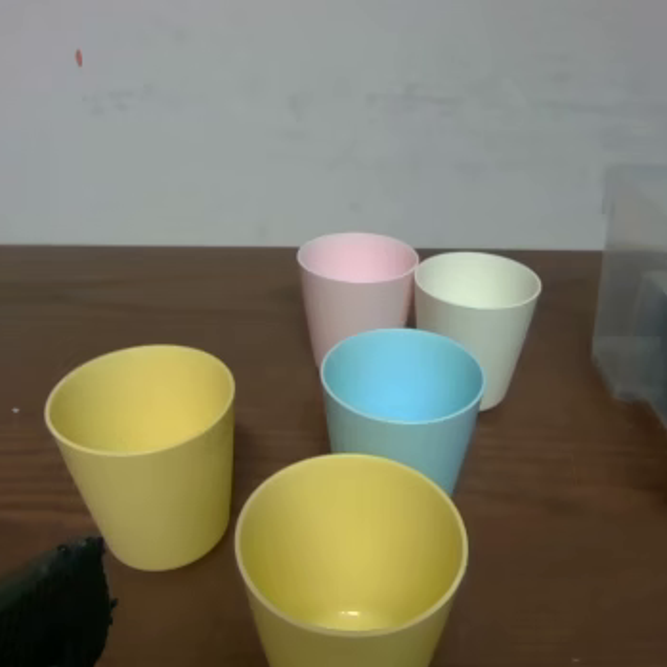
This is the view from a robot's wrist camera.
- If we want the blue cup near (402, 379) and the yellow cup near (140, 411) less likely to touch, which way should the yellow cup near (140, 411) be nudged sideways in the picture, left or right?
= left
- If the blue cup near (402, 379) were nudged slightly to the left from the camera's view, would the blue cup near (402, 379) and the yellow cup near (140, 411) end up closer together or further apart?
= closer together
